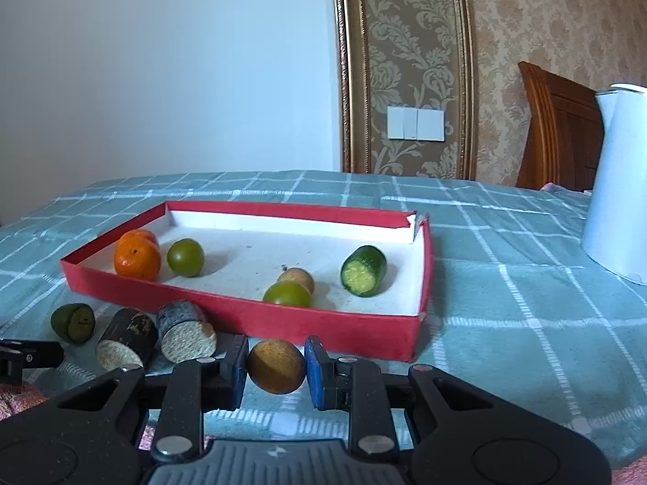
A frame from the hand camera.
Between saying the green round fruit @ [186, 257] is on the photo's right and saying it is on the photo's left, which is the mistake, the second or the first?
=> the first
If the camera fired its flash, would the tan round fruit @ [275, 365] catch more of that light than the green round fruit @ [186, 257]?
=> yes
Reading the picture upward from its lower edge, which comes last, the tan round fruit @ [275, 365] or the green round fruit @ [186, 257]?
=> the green round fruit
